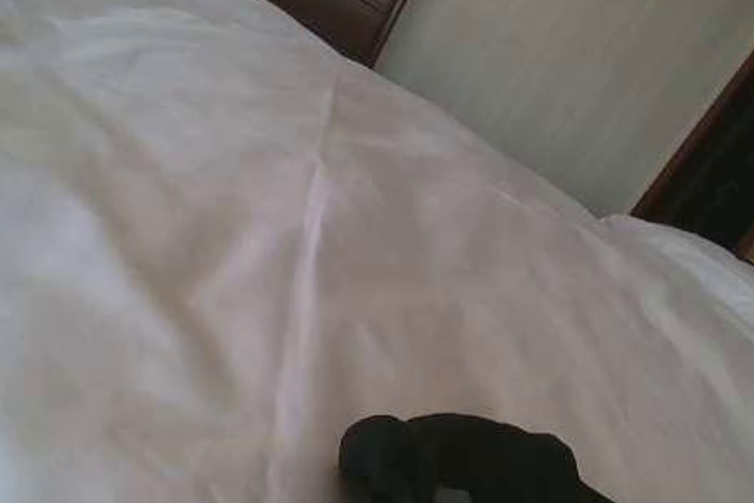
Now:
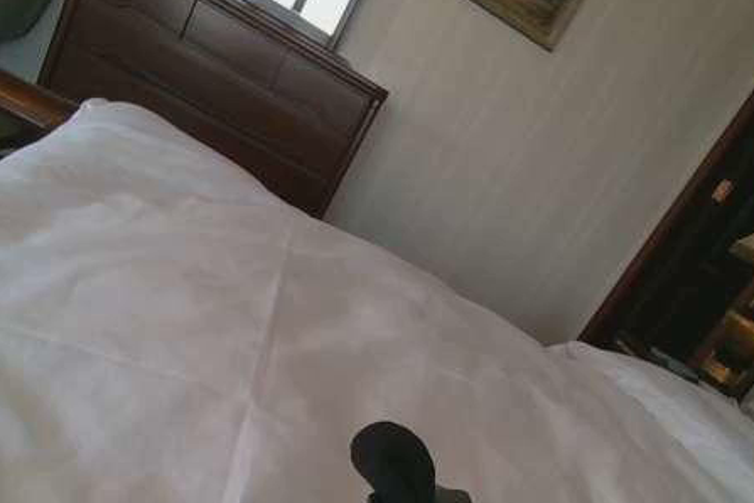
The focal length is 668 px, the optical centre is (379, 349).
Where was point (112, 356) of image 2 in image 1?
[182, 110]
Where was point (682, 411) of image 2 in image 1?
[727, 273]
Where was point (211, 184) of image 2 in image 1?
[256, 13]
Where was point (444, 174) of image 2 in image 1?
[481, 58]
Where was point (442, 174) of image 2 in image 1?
[479, 58]
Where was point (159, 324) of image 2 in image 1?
[223, 97]
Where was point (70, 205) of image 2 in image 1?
[121, 2]
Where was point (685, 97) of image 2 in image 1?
out of view
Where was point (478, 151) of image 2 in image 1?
[518, 32]
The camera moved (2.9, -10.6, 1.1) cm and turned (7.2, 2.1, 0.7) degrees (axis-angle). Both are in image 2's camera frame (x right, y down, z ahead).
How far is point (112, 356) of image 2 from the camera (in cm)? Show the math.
In image 1: (182, 110)
Lens distortion: small
Without the rotation = (182, 110) rotated by (-7.2, -2.1, -0.7) degrees = (160, 201)
Shift in y = 201 − 356 = -155 px
Pixels from centre = 201 − 349 = -148 px
Depth = (focal length × move down − pixels from centre × move ahead) / shift = (668 × (-10.6) − (-148) × 1.1) / (-155) = (-7080.8 − (-162.8)) / (-155) = -6918 / (-155) = 44.6 cm
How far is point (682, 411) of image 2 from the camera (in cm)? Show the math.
In image 1: (727, 273)
Lens distortion: small
Without the rotation = (727, 273) rotated by (-7.2, -2.1, -0.7) degrees = (694, 354)
Shift in y = 354 − 411 = -57 px
Pixels from centre = 354 − 349 = 5 px
Depth = (focal length × move down − pixels from centre × move ahead) / shift = (668 × (-10.6) − 5 × 1.1) / (-57) = (-7080.8 − 5.5) / (-57) = -7086.3 / (-57) = 124.3 cm
